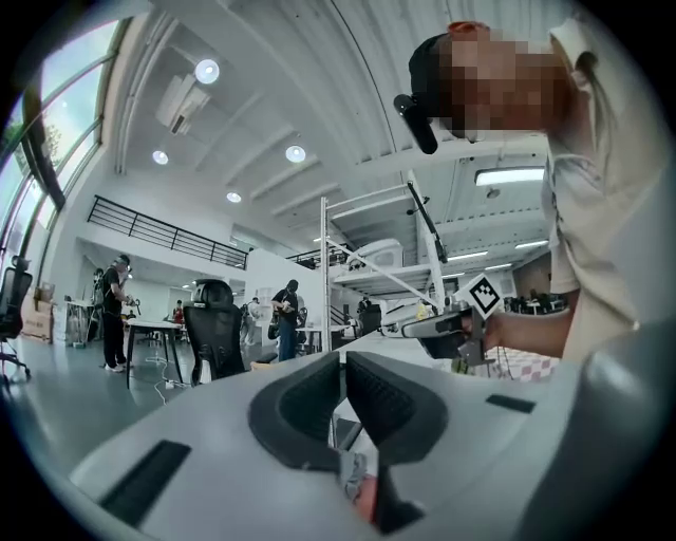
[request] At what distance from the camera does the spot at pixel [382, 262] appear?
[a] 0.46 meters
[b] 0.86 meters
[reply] [b]
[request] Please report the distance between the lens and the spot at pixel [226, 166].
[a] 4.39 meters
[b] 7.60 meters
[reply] [a]
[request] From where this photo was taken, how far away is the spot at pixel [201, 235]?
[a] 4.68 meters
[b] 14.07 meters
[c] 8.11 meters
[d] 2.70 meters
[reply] [a]
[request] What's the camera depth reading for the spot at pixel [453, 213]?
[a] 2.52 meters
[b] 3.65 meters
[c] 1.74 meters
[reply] [a]
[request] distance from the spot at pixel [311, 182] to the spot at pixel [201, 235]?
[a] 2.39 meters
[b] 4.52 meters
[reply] [b]
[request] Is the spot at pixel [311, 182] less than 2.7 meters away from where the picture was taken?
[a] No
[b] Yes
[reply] [a]
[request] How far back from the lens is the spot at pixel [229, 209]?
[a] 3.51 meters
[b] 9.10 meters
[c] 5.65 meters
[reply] [c]
